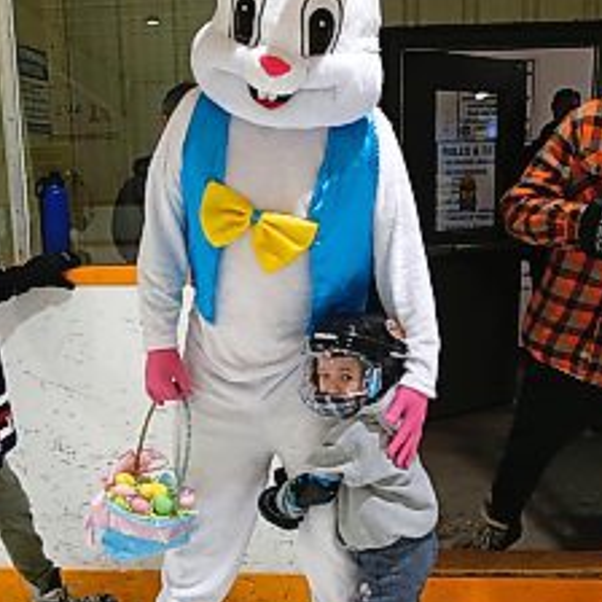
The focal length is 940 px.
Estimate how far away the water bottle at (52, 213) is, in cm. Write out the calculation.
Edges: (51, 172), (58, 254)
Physical size ≈ 19.2 cm
Apparent size = √((58 - 51)² + (254 - 172)²) = 82 px
Distance = focal length × physical size / apparent size = 940 × 19.2 / 82 = 220.1 cm
